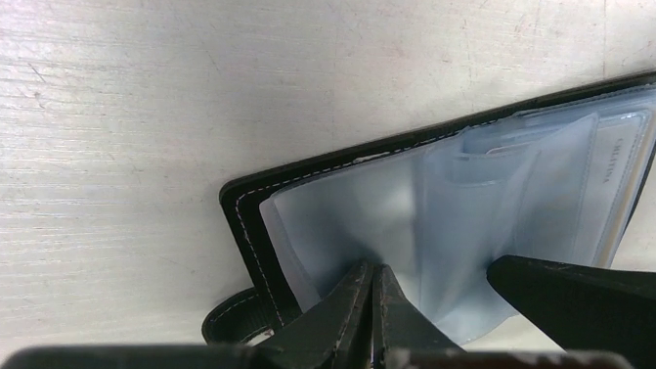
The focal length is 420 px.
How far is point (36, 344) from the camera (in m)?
0.12
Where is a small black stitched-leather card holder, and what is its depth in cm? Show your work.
Position in the image: (512, 180)
Edge pixels: (254, 285), (645, 180)
Span in pixels = sqrt((645 - 254)^2 + (285 - 180)^2) = 405 px
Actual span: about 15.1 cm
Depth = focal length * actual span / span in pixels = 420 * 15.1 / 405 = 15.7 cm
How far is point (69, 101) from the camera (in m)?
0.09
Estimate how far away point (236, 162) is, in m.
0.11
